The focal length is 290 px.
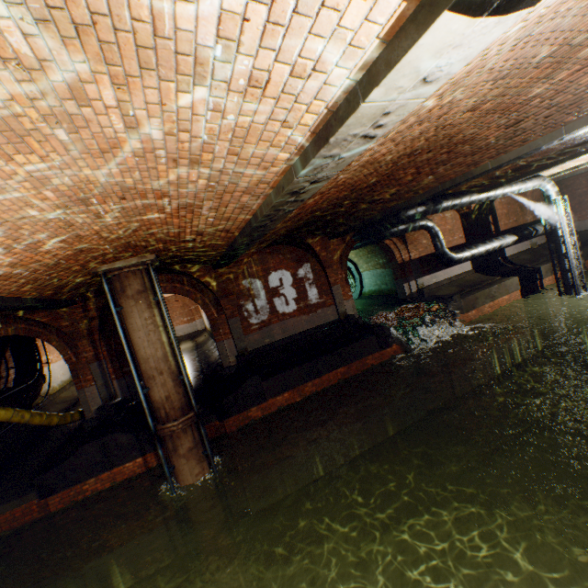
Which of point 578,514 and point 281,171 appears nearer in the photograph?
point 281,171

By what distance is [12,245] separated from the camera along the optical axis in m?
3.87

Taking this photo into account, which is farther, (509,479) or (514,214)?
(514,214)

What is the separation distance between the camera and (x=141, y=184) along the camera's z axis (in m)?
3.25

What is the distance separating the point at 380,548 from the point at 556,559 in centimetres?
427

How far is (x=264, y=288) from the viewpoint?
1289 cm

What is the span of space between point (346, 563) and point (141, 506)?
6.36 metres

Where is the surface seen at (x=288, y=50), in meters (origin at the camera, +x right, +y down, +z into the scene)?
(-0.03, -1.38, 1.67)

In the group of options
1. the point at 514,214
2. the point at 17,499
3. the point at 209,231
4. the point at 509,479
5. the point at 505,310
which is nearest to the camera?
the point at 209,231

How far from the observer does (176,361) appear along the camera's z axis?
789 centimetres

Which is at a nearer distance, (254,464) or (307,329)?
(254,464)

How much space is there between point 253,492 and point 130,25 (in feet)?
39.3

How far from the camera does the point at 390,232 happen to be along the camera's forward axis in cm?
1295

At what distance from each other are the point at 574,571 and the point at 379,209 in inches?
400

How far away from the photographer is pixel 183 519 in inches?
295

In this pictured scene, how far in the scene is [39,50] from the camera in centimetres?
148

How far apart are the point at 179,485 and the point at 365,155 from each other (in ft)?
29.0

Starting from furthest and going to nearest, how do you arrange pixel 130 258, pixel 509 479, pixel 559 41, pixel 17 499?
pixel 509 479 > pixel 17 499 > pixel 130 258 > pixel 559 41

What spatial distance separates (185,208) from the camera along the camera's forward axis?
4230 mm

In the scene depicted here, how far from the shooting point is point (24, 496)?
8.08 meters

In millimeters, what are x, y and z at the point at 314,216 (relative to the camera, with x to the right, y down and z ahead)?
(605, -2273, 8609)

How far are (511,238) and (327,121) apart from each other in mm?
16379

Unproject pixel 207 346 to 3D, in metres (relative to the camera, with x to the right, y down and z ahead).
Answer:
(-6.24, 3.80, 21.14)
